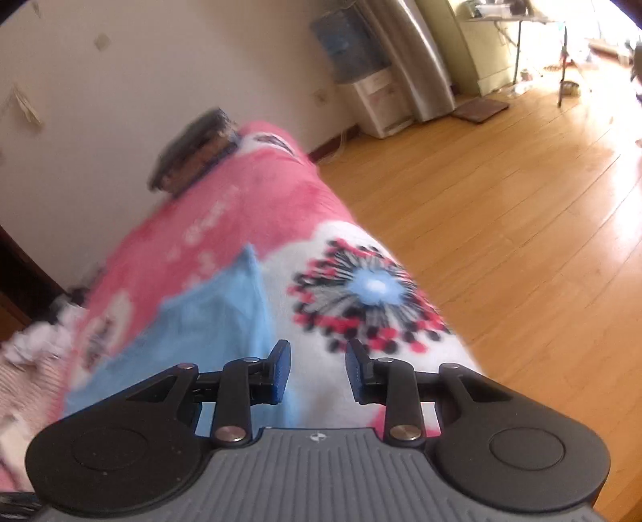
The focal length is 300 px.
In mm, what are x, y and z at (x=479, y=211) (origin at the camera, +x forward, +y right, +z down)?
(854, 520, -206)

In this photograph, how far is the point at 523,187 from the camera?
2.661 feet

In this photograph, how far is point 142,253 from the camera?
63.0cm

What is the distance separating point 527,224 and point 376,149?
934 mm

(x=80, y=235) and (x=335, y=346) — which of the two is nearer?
(x=335, y=346)

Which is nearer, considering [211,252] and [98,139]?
[211,252]

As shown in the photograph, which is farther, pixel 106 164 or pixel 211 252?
pixel 106 164

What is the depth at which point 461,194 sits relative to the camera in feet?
3.11

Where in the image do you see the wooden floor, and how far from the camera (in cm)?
(521,224), 73.6 cm

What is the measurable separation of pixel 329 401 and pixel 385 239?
882mm

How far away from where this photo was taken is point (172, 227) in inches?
23.20

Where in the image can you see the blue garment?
[216,321]

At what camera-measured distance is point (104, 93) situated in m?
1.11

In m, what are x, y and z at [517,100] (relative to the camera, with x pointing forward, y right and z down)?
(1.131, 1.063, -0.931)

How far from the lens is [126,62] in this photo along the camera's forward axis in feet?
3.47

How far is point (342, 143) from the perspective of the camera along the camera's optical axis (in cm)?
167.6

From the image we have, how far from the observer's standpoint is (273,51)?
1283mm

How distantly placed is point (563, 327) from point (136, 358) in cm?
81.3

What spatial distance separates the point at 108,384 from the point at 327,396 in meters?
0.35
